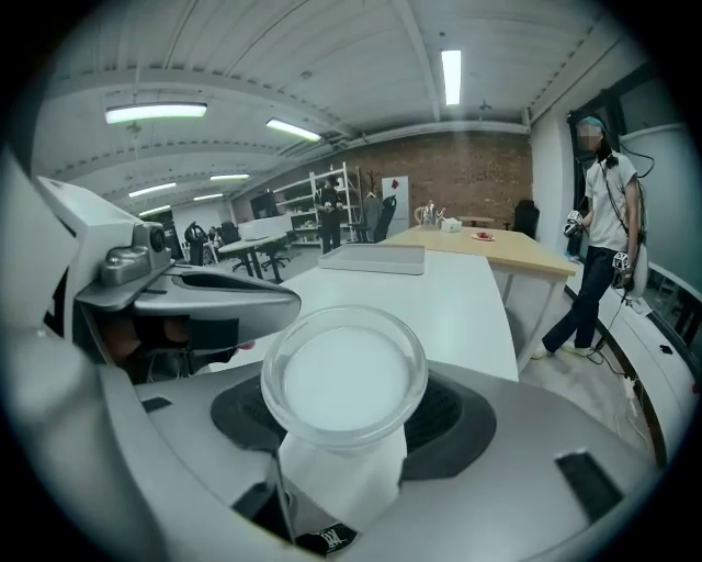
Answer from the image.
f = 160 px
Question: Identify the one closer to the camera: pixel (215, 199) or pixel (434, 143).
Answer: pixel (434, 143)

Question: In this picture, how far from the camera is pixel (250, 138)?
Answer: approximately 8.7 ft

Question: Depth estimate for pixel (286, 157), please.
Answer: approximately 12.1 ft

Question: What's the distance to pixel (489, 193) from the camera position?
Answer: approximately 8.4 ft

Question: quick q: pixel (310, 251) under 8.3 ft from the cam? True or false?
Answer: false

Question: Camera distance of pixel (368, 122)?
Answer: approximately 9.2 ft

Question: Tell me the distance between pixel (310, 251) and pixel (215, 199).
Answer: approximately 16.8 ft

